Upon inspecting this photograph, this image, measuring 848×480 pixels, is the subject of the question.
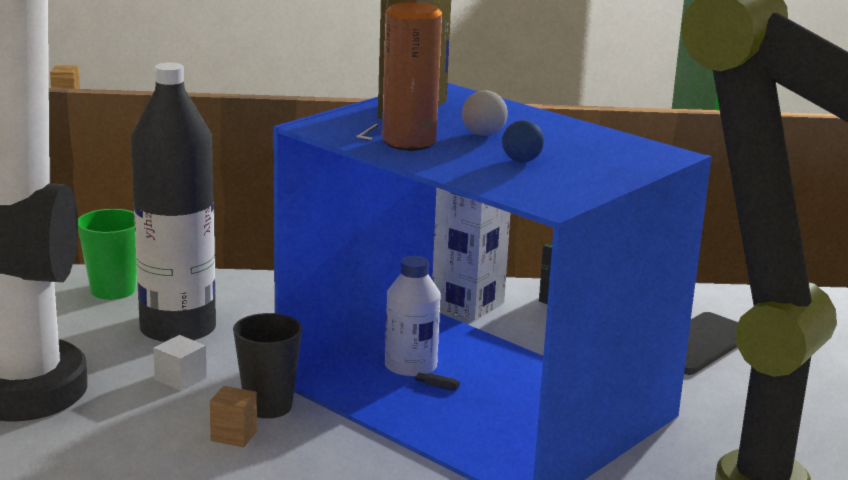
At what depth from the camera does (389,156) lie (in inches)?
51.55

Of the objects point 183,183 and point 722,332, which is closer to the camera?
point 183,183

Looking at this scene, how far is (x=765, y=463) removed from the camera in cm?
127.0

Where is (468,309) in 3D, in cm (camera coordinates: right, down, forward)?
(5.3, 8.3, 164.9)

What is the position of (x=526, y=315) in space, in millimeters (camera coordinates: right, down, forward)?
(124, 91, 1668)

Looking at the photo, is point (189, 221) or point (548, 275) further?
point (548, 275)

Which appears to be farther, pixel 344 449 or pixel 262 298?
pixel 262 298

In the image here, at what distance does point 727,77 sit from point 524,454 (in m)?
0.428

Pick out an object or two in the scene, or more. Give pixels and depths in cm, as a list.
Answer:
- bottle (173,213): 150.7 cm
- cup (268,360): 138.5 cm

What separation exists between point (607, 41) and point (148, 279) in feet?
10.668

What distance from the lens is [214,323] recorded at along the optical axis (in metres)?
1.600

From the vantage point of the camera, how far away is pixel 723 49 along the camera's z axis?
116.1 centimetres

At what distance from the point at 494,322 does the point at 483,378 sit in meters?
0.152

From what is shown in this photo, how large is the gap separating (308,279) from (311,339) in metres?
0.074

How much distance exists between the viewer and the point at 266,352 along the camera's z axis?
4.528 feet

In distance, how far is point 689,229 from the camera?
135.4 centimetres

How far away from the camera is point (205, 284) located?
61.48 inches

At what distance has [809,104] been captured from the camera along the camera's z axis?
478.5 cm
